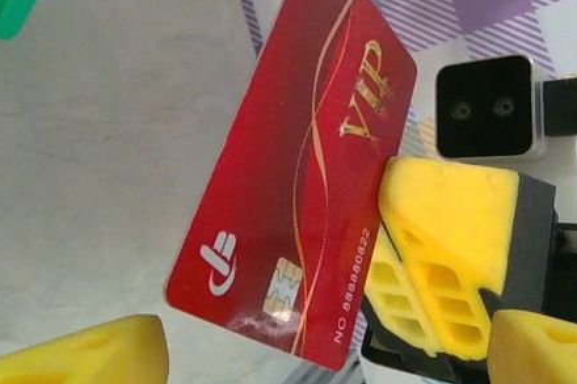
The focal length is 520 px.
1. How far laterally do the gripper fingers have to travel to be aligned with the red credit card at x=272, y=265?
1.0 cm to the left
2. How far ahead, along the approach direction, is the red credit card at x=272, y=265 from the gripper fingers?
roughly 1.0 cm
